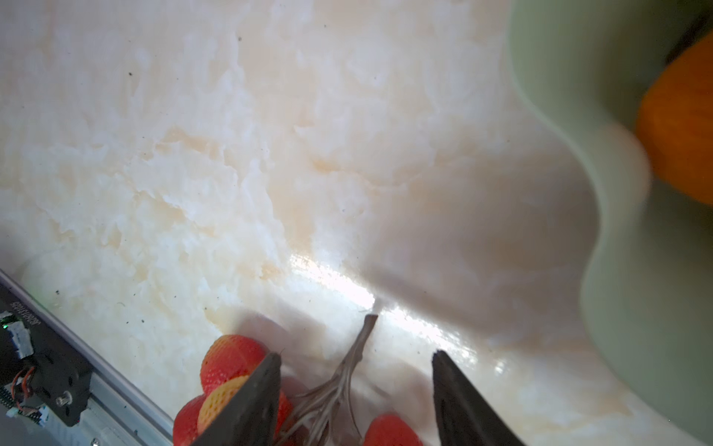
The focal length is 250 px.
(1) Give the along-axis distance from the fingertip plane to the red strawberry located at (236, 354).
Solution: 3.6 cm
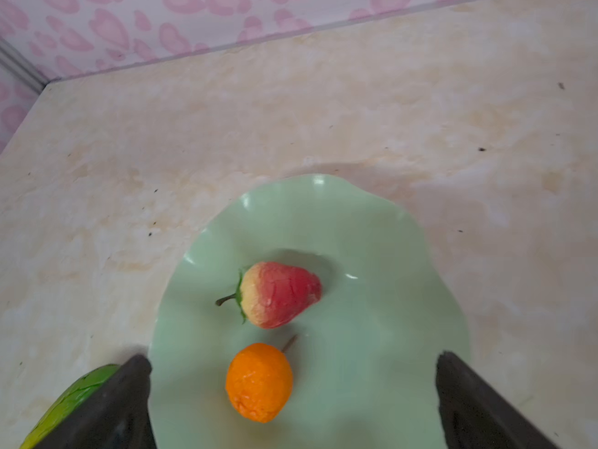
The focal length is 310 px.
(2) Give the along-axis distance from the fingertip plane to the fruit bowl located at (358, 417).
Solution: 6.7 cm
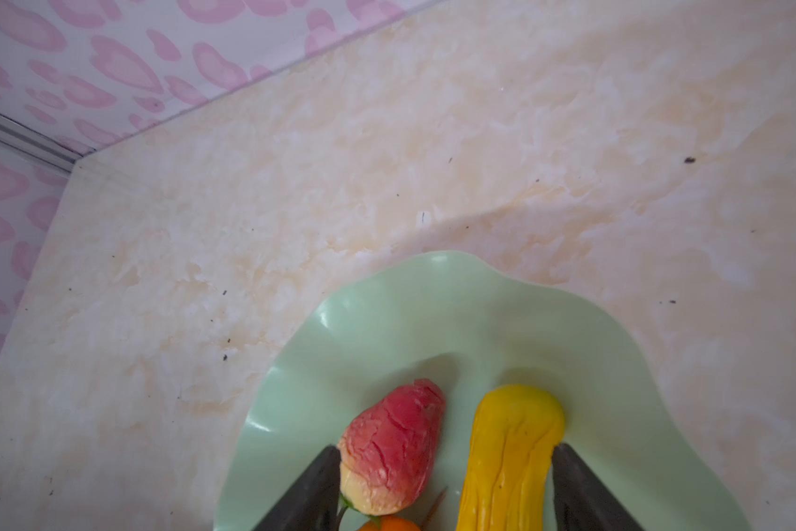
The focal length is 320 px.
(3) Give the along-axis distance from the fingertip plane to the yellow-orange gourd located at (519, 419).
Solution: 3.9 cm
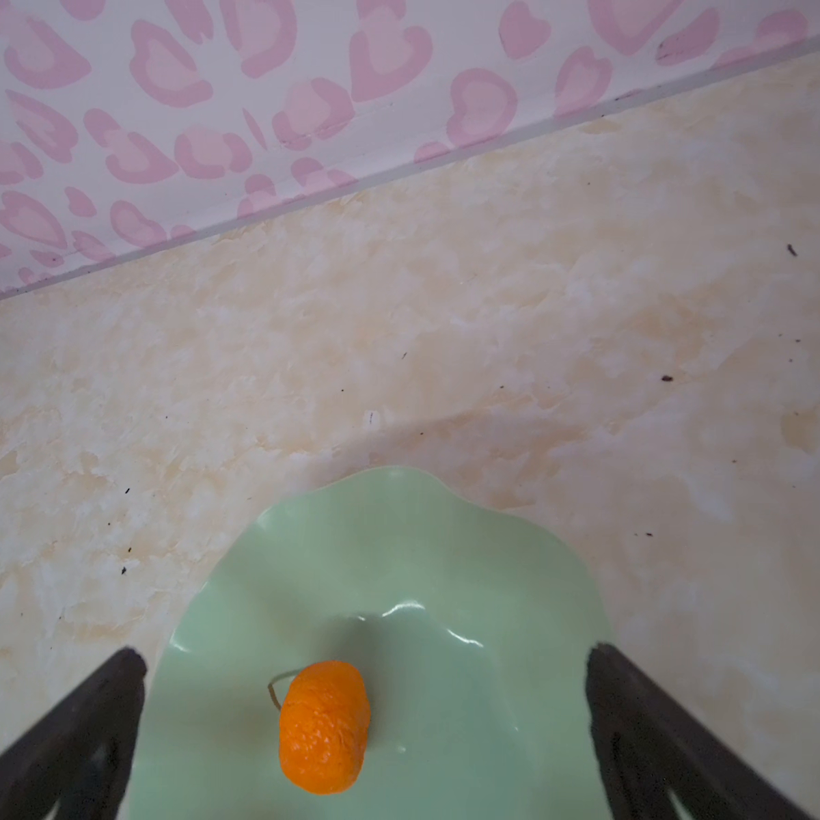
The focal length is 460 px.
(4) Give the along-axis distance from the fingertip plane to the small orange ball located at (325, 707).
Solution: 6.3 cm
